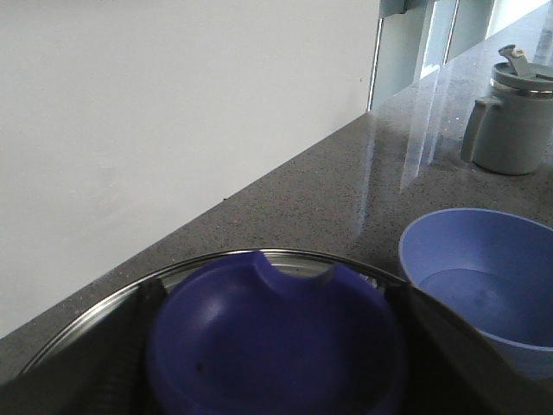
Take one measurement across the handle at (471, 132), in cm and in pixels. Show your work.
Physical span ≈ 8.0 cm
Edges: (460, 154), (491, 97)
Apparent span = √((491 − 460)² + (154 − 97)²) = 65 px
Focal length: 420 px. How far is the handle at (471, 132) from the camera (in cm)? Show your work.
Depth = focal length × physical span / apparent span = 420 × 8.0 / 65 = 51.7 cm
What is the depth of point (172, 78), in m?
0.382
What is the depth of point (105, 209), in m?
0.371
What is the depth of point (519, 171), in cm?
55.1
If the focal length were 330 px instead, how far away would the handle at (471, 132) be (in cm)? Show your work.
Depth = focal length × physical span / apparent span = 330 × 8.0 / 65 = 40.6 cm
